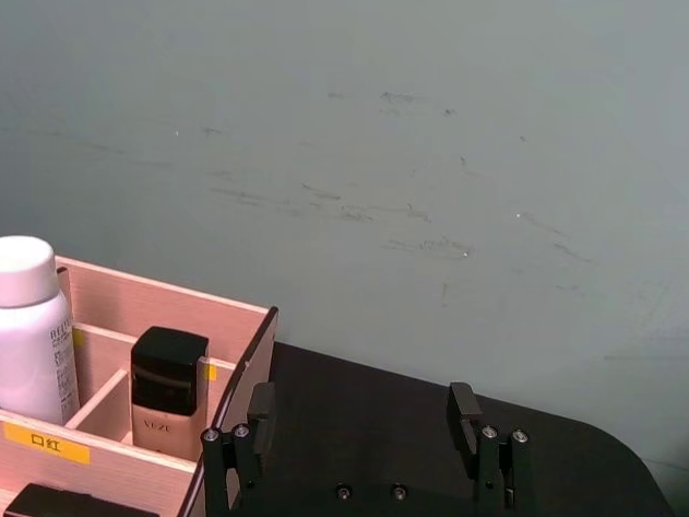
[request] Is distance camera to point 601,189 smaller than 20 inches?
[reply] yes
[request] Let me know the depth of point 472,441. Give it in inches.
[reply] 5.5
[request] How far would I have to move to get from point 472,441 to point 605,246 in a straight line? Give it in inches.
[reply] 13.8
